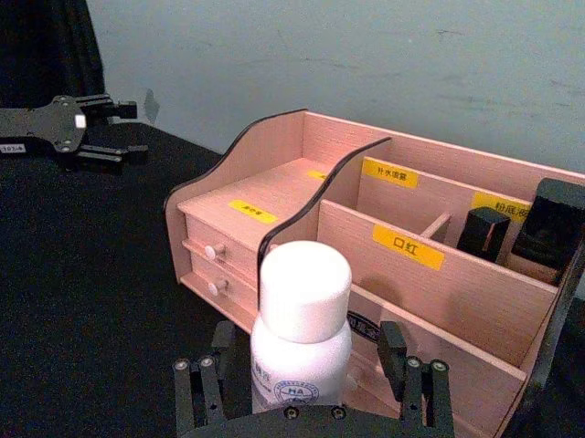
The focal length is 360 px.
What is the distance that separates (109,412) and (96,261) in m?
0.18

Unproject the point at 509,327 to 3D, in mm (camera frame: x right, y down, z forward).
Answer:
(132, 65, 214)

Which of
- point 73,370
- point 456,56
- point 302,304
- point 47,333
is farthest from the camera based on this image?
point 456,56

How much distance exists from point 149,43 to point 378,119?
1.713 feet

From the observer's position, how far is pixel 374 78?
422mm

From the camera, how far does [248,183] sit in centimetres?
35.3

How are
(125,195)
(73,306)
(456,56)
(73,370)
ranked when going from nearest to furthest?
(73,370) < (73,306) < (456,56) < (125,195)

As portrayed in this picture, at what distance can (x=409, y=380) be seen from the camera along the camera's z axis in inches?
5.11

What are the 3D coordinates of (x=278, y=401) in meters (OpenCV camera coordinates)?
(-0.005, 0.076, 0.150)

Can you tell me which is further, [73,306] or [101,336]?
[73,306]

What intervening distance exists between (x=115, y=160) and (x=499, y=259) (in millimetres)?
323

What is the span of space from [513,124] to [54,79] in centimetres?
92.2

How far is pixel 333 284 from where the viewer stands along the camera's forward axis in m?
0.13

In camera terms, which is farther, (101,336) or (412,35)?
(412,35)

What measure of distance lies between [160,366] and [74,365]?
0.06m

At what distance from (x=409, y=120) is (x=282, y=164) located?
15.4cm

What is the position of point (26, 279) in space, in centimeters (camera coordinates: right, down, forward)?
(-25.5, 5.8, 34.4)

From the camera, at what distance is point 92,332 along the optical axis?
0.29 m

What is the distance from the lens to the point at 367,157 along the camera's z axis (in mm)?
308

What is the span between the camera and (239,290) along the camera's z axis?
304 millimetres

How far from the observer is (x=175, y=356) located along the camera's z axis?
0.27m

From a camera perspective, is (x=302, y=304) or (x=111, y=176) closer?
(x=302, y=304)

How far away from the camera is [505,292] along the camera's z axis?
8.17 inches
